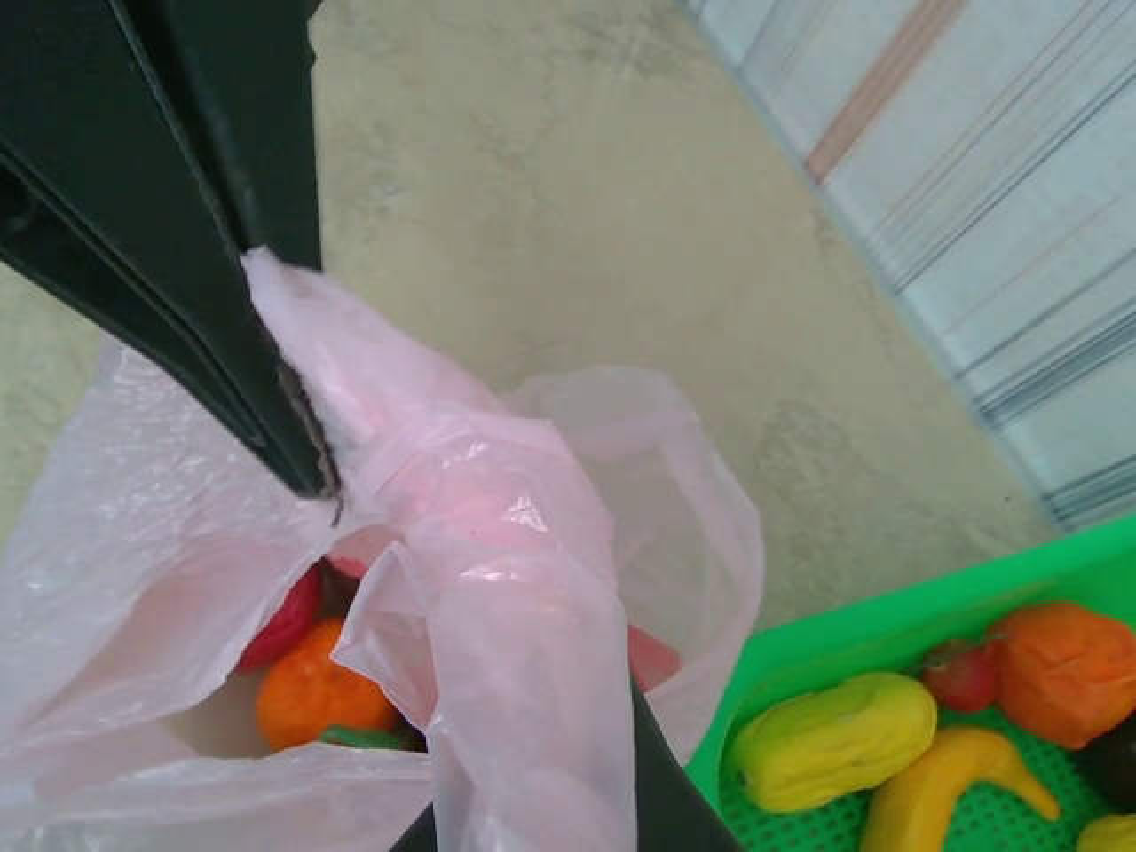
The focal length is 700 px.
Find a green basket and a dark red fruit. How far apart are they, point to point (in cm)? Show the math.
Green basket: pixel (890, 631), depth: about 30.3 cm
Dark red fruit: pixel (961, 673), depth: about 37.2 cm
Gap across the image: about 8.3 cm
Depth gap = 37.2 - 30.3 = 6.9 cm
Straight-line distance = sqrt(gap across the image^2 + depth gap^2) = sqrt(8.3^2 + 6.9^2) = 10.8 cm
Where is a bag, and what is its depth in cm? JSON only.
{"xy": [439, 483], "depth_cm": 9.0}
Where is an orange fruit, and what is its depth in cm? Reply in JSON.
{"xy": [309, 693], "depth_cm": 27.8}
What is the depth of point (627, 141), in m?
0.57
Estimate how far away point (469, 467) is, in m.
0.09
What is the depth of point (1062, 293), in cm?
48.5
